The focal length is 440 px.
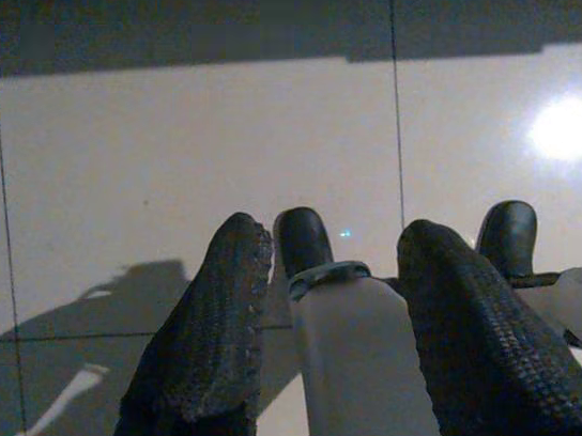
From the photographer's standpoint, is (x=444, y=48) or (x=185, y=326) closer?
(x=185, y=326)

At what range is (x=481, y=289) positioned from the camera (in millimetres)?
71

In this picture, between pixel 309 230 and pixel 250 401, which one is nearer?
pixel 250 401

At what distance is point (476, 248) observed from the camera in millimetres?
611

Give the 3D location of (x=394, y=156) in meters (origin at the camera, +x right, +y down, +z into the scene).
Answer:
(0.146, -0.086, 0.601)

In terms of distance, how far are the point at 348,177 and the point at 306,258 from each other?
0.127 m

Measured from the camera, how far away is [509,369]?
0.201ft

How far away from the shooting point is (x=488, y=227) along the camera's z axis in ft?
1.972

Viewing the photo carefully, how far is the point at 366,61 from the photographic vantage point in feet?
1.936

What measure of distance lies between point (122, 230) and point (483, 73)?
0.551 m

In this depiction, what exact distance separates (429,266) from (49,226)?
0.656m

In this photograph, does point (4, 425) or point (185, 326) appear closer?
point (185, 326)

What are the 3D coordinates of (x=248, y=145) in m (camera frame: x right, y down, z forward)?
(-0.058, -0.101, 0.602)

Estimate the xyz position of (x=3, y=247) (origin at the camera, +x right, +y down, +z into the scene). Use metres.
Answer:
(-0.415, 0.043, 0.627)

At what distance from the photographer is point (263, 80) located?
591mm

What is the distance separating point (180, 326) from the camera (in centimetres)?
6.7

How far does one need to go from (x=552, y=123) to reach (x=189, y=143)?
50.9 cm

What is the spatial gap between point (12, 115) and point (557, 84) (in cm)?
76.3

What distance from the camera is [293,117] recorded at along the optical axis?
0.597 m

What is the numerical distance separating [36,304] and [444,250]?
2.266 feet

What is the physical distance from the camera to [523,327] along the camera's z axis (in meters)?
0.065
